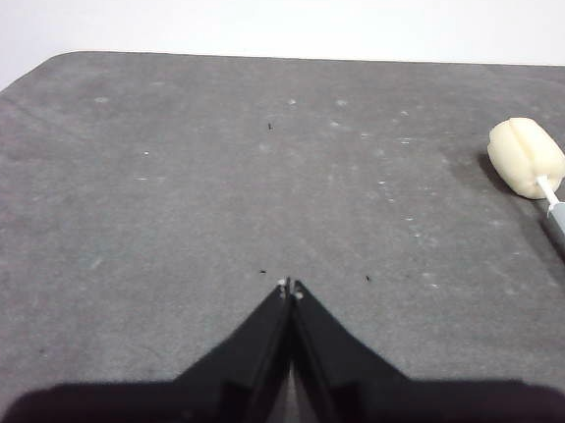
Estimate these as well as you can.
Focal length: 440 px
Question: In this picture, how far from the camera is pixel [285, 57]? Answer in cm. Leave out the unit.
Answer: 72.5

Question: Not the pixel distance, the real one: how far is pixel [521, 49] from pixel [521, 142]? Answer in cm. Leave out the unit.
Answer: 42.2

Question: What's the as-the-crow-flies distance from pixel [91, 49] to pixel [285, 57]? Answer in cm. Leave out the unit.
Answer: 31.0

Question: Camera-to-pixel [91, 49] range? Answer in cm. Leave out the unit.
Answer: 72.1

